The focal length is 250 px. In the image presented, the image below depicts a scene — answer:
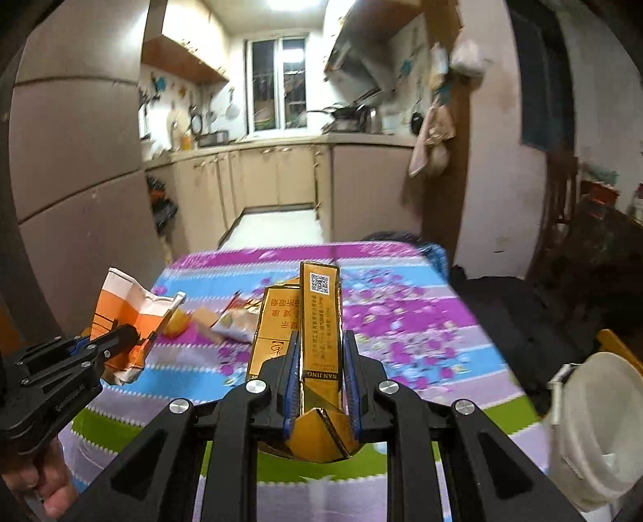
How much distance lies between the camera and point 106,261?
55.8 cm

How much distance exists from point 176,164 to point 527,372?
179.6 centimetres

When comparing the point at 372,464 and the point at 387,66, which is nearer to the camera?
the point at 372,464

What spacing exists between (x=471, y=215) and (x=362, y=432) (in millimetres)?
1237

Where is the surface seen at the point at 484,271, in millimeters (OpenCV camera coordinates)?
(909, 47, 1208)

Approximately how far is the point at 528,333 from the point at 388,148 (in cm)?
106.9

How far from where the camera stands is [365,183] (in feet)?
4.074

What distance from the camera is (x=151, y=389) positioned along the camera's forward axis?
0.238 metres

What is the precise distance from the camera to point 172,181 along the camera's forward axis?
3.704 ft

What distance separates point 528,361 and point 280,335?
3.114 ft

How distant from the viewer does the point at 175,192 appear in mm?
1159

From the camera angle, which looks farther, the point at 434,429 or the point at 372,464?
the point at 372,464

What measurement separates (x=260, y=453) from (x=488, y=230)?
133.2 centimetres

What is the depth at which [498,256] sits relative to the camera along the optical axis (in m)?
1.175

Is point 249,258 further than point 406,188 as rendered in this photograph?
No

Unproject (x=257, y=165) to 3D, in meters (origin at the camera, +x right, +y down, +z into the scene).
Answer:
(-0.699, -1.044, 2.577)

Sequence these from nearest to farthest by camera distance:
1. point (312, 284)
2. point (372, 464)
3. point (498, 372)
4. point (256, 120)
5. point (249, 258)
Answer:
point (312, 284)
point (372, 464)
point (498, 372)
point (249, 258)
point (256, 120)

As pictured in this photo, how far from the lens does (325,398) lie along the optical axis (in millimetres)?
92

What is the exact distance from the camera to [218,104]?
2484 millimetres

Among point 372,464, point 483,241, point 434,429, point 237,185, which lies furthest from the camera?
point 237,185

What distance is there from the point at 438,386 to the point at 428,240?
1.199m

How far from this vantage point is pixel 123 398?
215 mm

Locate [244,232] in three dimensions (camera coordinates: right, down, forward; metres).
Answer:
(-0.709, -0.267, 2.273)
